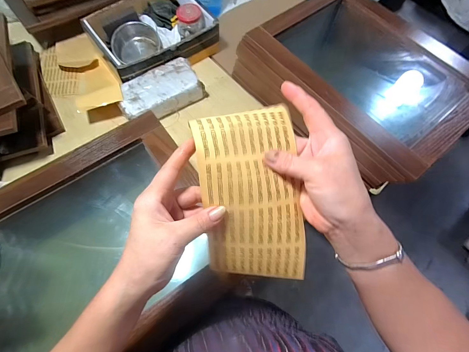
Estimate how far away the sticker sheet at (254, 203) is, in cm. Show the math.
Edges: (245, 111), (270, 277)
Real size ~ 18.0 cm
Size in the image = sqrt((270 - 245)**2 + (277 - 111)**2) = 168 px
Focal length ~ 250 px
Distance from the camera = focal length * real size / size in the image = 250 * 18.0 / 168 = 26.8 cm
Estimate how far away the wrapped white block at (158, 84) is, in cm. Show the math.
Edges: (122, 111), (196, 75)
Real size ~ 21.3 cm
Size in the image = sqrt((196 - 122)**2 + (111 - 75)**2) = 82 px
Distance from the camera = focal length * real size / size in the image = 250 * 21.3 / 82 = 64.9 cm
